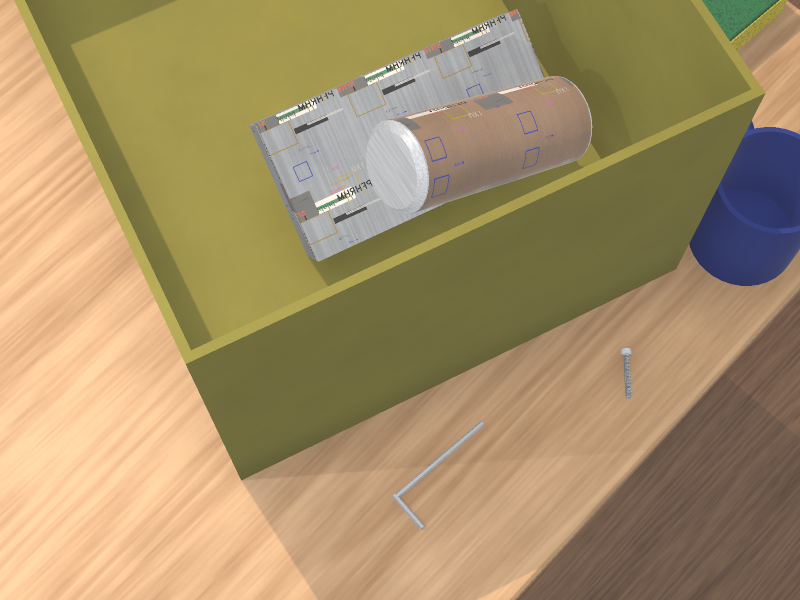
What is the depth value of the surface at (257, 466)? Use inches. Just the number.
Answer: 30.8
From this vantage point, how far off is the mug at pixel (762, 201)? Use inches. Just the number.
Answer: 33.5
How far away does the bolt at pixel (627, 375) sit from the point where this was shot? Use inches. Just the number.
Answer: 31.9
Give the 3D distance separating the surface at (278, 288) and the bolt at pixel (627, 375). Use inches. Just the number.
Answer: 8.7
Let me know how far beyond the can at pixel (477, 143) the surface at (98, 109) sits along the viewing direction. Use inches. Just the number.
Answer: 5.7
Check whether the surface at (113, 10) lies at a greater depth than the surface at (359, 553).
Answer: Yep.
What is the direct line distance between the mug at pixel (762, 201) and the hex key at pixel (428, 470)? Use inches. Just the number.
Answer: 10.9
